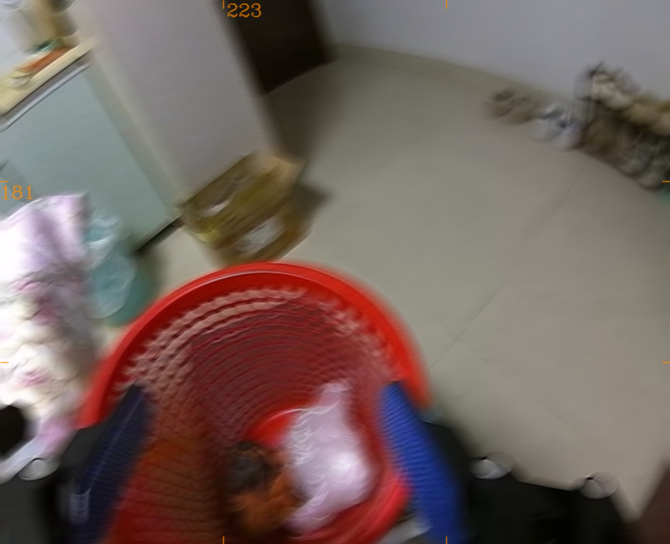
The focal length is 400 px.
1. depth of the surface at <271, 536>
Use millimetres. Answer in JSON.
{"result_mm": 265}
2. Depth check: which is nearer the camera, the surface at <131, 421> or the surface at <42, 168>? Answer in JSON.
{"result": "surface at <131, 421>"}
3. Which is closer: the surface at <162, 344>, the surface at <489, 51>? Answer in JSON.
{"result": "surface at <162, 344>"}
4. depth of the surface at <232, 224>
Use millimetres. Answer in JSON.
{"result_mm": 1021}
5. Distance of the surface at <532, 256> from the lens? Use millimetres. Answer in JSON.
{"result_mm": 1012}
